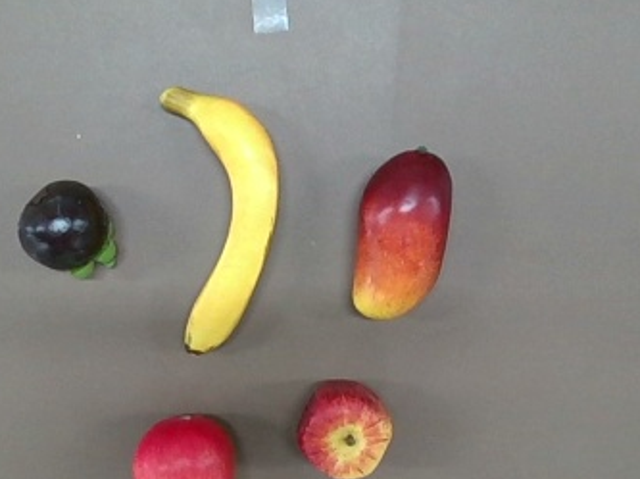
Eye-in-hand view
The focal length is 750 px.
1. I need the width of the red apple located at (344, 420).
Best guess: 63mm.
